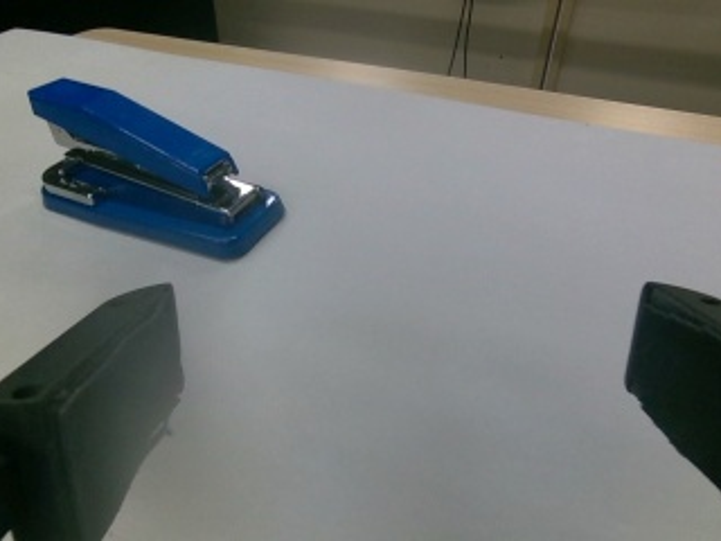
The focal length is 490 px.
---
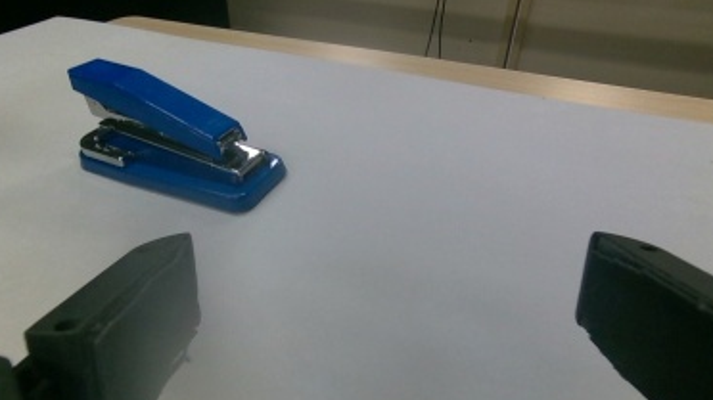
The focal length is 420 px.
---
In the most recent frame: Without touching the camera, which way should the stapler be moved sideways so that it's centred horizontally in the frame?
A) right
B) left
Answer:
A
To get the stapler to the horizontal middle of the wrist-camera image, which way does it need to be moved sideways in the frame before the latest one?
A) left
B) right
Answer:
B
